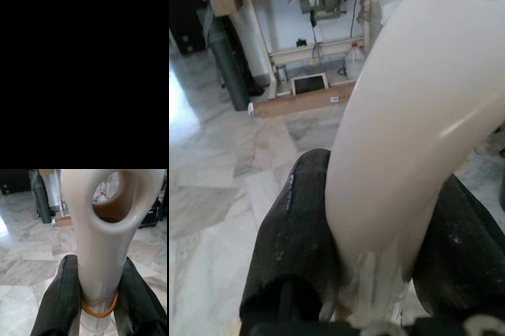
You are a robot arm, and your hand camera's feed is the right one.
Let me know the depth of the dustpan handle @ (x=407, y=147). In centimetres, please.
Looks like 6.7 centimetres.

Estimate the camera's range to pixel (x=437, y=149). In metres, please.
0.066 metres.

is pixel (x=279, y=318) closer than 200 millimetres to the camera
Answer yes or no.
Yes.

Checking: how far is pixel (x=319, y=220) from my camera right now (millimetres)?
63 millimetres.

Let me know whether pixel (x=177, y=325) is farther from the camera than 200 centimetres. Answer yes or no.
No.

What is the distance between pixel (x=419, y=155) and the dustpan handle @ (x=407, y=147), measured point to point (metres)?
Best guess: 0.003 metres.

